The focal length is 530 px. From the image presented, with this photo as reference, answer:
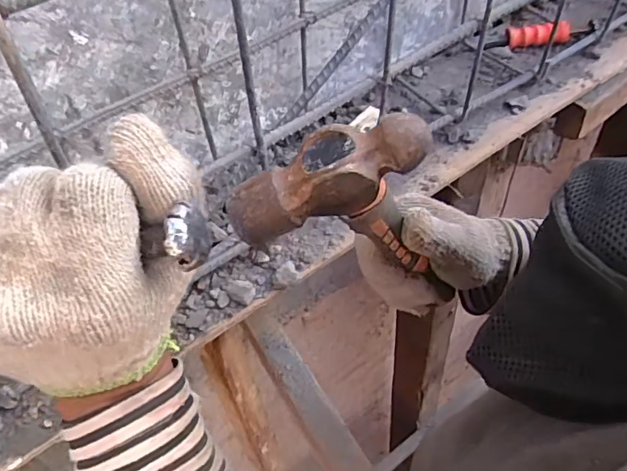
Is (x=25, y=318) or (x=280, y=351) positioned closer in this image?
(x=25, y=318)

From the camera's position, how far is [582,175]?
300mm

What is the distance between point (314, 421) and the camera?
0.601 metres

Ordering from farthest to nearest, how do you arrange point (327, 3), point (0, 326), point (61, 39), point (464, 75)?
1. point (464, 75)
2. point (327, 3)
3. point (61, 39)
4. point (0, 326)

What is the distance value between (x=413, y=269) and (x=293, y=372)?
28.5 centimetres

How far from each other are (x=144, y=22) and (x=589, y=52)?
638mm

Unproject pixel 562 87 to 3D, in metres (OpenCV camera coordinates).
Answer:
(0.348, -0.206, 0.743)

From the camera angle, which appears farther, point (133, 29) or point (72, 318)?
point (133, 29)

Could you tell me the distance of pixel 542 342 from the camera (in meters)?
0.266

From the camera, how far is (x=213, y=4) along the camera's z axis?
54.4 cm

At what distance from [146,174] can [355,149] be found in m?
0.121

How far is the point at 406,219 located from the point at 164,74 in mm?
339

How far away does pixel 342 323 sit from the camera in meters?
1.206

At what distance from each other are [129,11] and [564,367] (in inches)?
18.37

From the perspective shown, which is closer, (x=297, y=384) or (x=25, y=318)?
(x=25, y=318)

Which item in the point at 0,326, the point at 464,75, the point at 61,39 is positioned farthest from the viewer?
the point at 464,75

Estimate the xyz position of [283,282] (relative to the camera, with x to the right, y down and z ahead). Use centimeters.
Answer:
(-3.2, 5.0, 56.1)

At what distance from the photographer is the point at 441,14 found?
2.479ft

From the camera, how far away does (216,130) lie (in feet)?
2.100

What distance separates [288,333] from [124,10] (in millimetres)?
733

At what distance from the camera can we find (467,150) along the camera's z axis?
2.209ft

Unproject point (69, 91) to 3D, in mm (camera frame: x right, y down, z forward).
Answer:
(-232, -136, 506)

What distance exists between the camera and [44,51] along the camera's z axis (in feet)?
1.550
